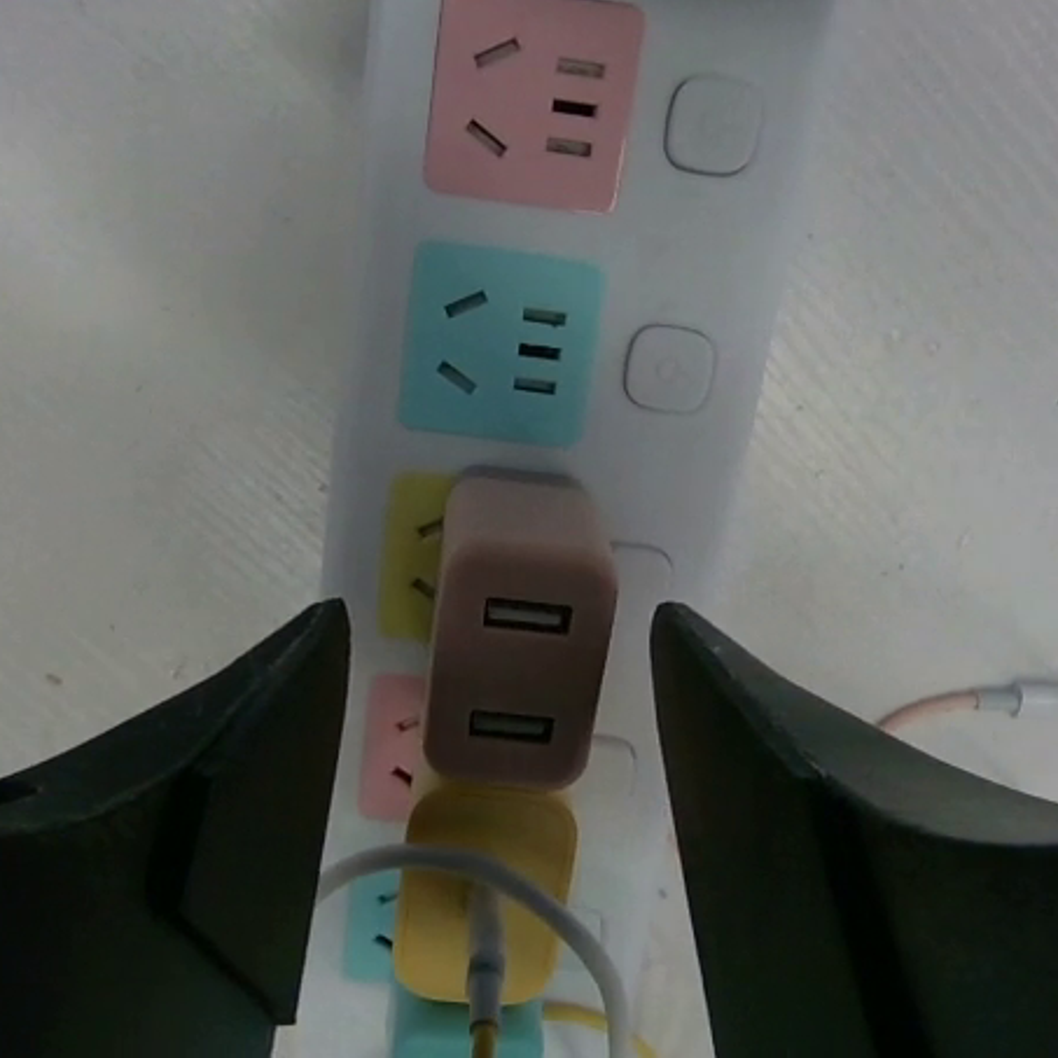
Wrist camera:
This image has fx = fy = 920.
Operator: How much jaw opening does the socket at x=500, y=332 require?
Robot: 3.4 cm
